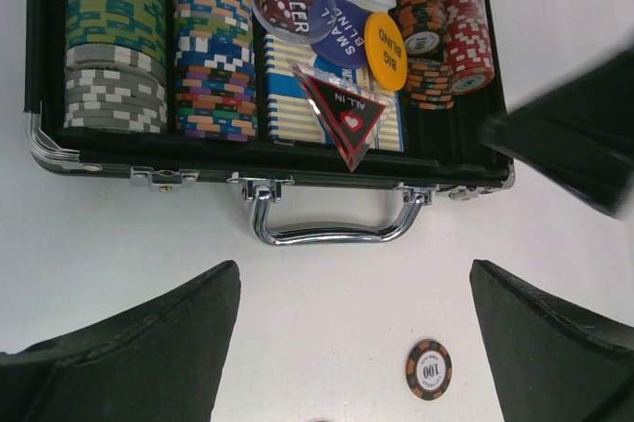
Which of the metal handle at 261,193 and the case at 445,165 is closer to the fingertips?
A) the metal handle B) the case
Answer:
A
